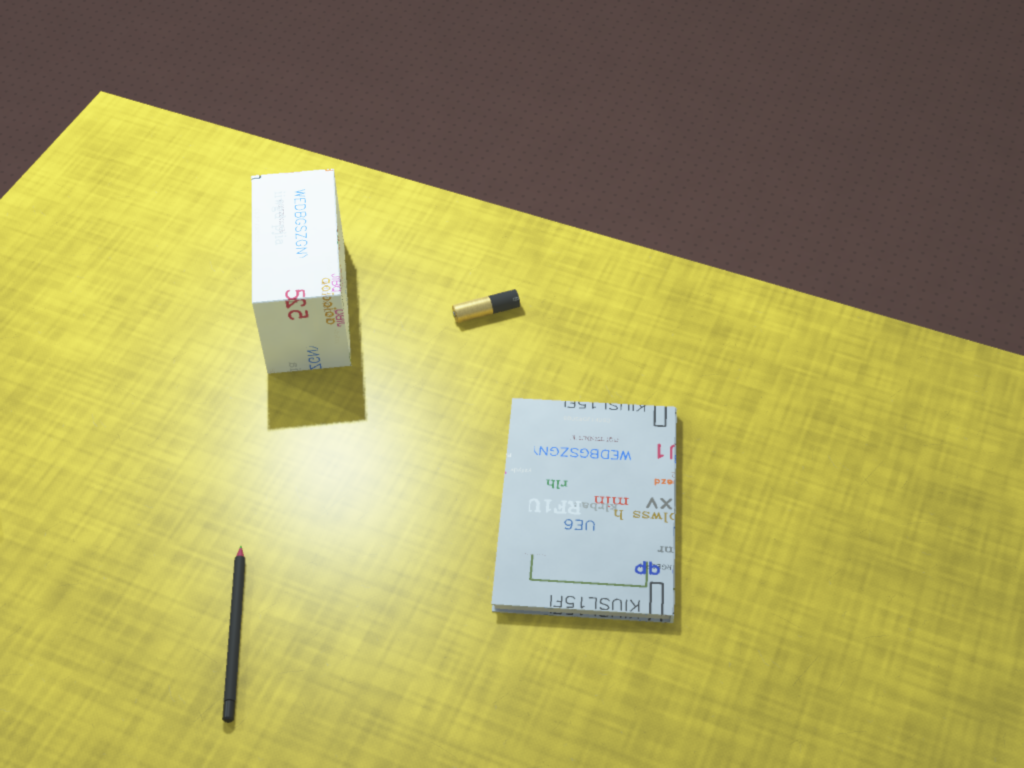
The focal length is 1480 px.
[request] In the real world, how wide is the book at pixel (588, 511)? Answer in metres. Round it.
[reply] 0.12 metres
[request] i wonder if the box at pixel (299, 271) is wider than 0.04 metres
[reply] yep
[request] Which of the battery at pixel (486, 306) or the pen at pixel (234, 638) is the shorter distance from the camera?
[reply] the pen
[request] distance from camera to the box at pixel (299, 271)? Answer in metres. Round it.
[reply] 1.05 metres
